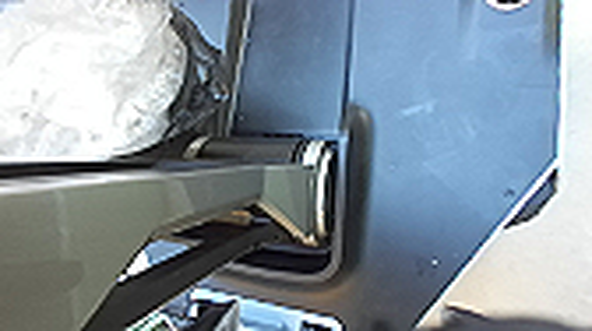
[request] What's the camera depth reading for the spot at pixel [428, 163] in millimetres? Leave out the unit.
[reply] 357
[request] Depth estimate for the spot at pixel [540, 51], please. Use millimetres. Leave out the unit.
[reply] 336
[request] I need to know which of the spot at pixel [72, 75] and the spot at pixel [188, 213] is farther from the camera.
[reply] spot at pixel [72, 75]
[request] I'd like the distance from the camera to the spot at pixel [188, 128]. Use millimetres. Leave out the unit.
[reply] 363
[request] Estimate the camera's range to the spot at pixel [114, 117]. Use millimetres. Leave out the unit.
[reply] 284
